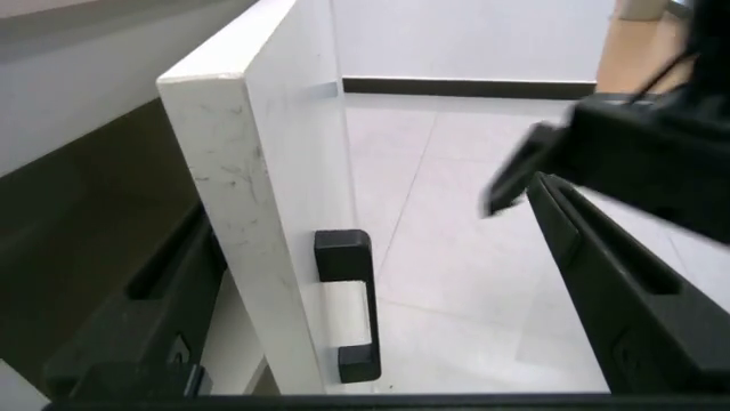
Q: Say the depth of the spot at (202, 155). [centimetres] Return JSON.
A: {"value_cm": 8.5}
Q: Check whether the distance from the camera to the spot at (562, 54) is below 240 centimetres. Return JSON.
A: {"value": true}
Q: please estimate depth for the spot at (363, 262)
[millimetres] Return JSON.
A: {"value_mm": 151}
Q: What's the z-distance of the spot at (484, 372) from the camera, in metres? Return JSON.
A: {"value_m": 0.680}
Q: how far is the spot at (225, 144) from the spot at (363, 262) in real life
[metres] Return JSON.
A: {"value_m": 0.082}
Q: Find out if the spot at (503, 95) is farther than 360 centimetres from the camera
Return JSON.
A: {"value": false}
